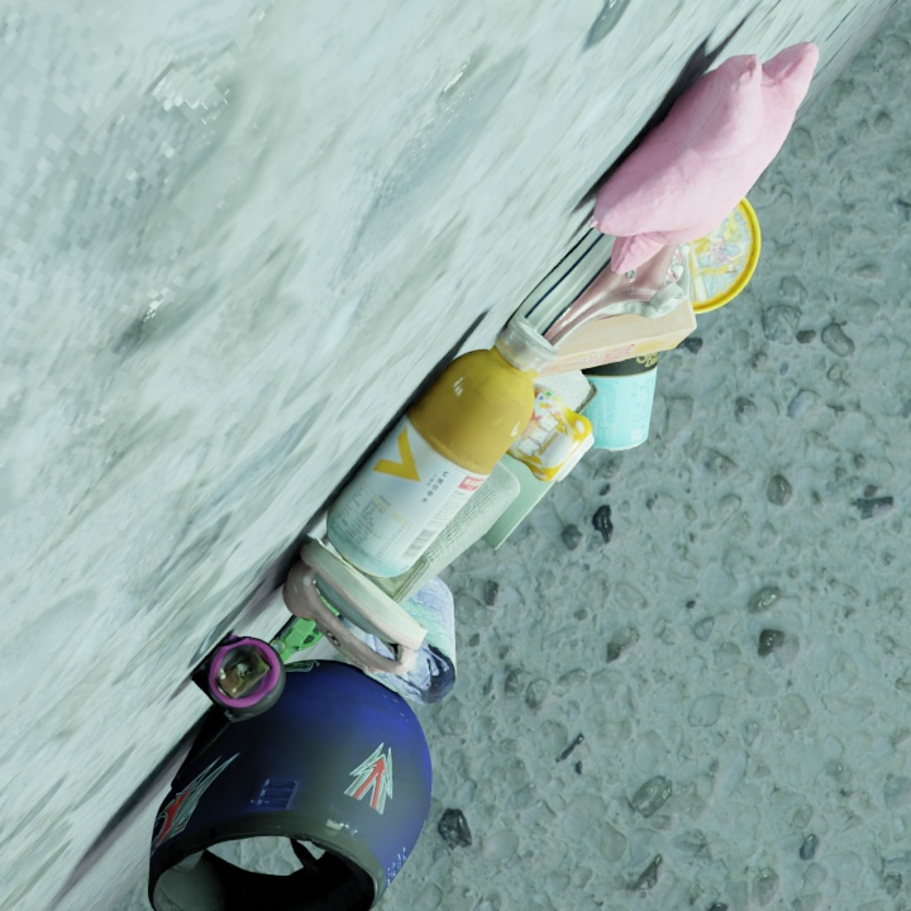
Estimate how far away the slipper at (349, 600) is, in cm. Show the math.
Opposite edges: (292, 567), (413, 665)
Physical size parallel to the image plane ≈ 11.5 cm
Apparent size = √((413 - 292)² + (665 - 567)²) = 156 px
Focal length ≈ 1160 px
Distance = focal length · physical size / apparent size = 1160 · 11.5 / 156 = 85.5 cm
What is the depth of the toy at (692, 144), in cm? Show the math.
Opposite edges: (812, 43), (611, 269)
Physical size parallel to the image plane ≈ 19.5 cm
Apparent size = √((812 - 611)² + (269 - 43)²) = 302 px
Distance = focal length · physical size / apparent size = 1160 · 19.5 / 302 = 74.9 cm
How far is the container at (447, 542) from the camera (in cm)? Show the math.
Opposite edges: (386, 594), (515, 477)
Physical size parallel to the image plane ≈ 13.6 cm
Apparent size = √((515 - 386)² + (594 - 477)²) = 174 px
Distance = focal length · physical size / apparent size = 1160 · 13.6 / 174 = 90.7 cm
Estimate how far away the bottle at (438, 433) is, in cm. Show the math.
Opposite edges: (540, 336), (347, 563)
Physical size parallel to the image plane ≈ 19.3 cm
Apparent size = √((540 - 347)² + (563 - 336)²) = 298 px
Distance = focal length · physical size / apparent size = 1160 · 19.3 / 298 = 75.1 cm
